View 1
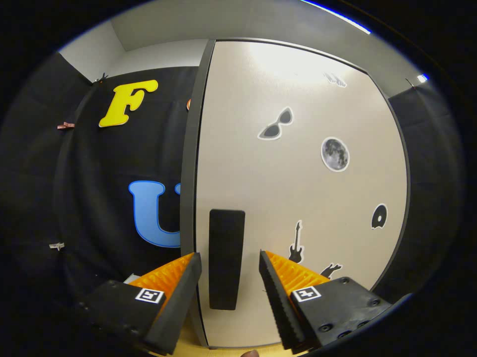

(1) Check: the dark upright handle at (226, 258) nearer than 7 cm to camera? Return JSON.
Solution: {"result": false}
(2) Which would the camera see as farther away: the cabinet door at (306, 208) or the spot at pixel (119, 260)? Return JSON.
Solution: {"result": "spot at pixel (119, 260)"}
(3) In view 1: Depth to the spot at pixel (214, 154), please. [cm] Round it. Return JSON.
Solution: {"result_cm": 16}
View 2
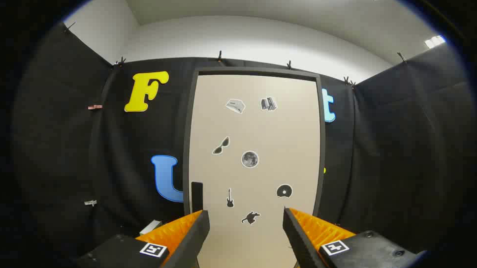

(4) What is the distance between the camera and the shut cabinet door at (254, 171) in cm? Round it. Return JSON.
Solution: {"result_cm": 37}
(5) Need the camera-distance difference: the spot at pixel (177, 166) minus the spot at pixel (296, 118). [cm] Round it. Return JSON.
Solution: {"result_cm": 44}
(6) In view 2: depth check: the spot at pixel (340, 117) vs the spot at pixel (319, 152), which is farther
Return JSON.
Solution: {"result": "spot at pixel (340, 117)"}
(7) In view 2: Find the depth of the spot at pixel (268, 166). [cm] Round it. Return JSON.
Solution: {"result_cm": 37}
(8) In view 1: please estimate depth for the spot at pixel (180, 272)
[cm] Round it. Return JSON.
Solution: {"result_cm": 10}
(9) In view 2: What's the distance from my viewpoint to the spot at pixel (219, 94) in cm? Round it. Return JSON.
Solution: {"result_cm": 40}
